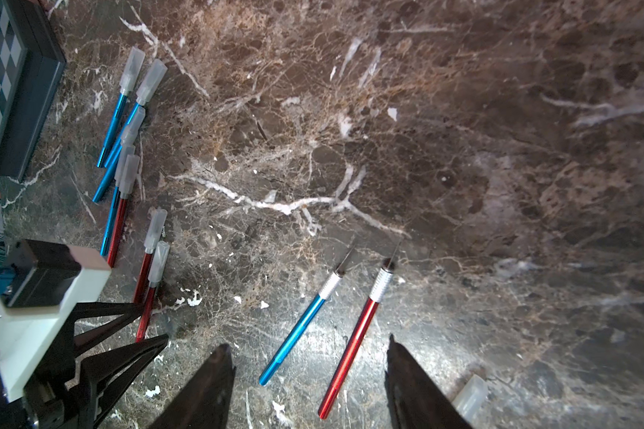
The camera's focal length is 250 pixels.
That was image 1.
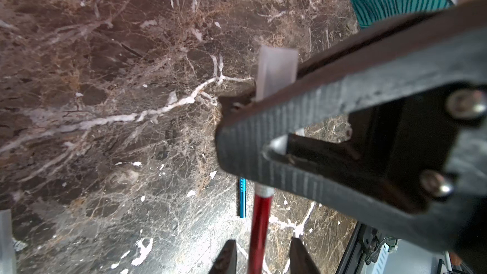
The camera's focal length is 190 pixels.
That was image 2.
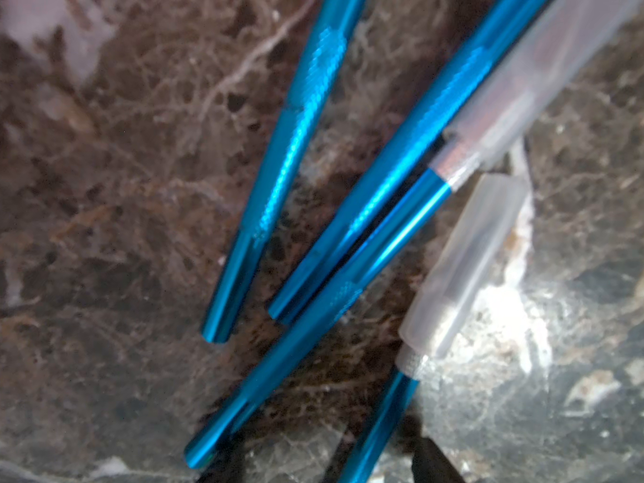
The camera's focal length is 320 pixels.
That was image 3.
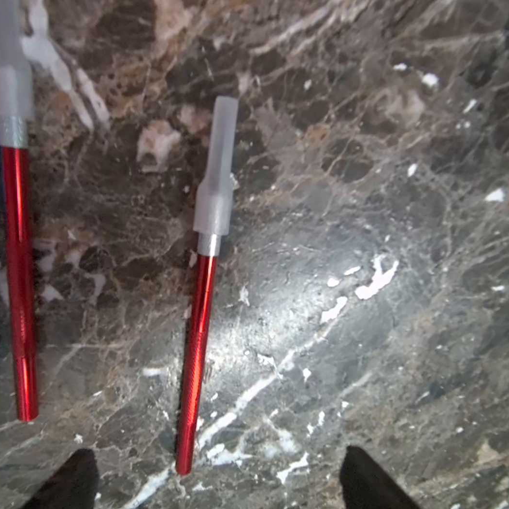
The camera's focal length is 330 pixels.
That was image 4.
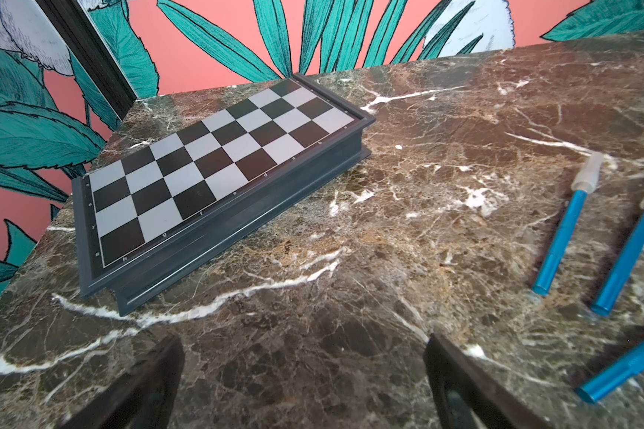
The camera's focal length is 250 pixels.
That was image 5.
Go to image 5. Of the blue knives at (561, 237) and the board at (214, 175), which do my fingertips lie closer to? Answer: board
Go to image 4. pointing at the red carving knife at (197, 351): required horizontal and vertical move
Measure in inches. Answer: left 0.3, up 0.3
